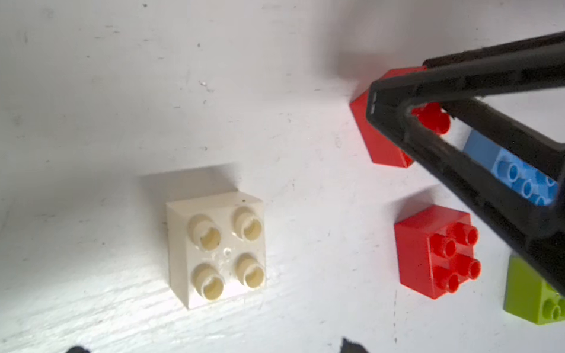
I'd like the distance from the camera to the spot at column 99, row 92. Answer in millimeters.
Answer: 123
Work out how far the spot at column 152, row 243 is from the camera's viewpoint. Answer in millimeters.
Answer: 142
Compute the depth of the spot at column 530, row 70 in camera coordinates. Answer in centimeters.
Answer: 13.2
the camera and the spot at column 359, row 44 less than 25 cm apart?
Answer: yep
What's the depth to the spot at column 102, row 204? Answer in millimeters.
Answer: 130
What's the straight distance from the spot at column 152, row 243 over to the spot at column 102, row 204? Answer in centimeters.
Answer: 2.3
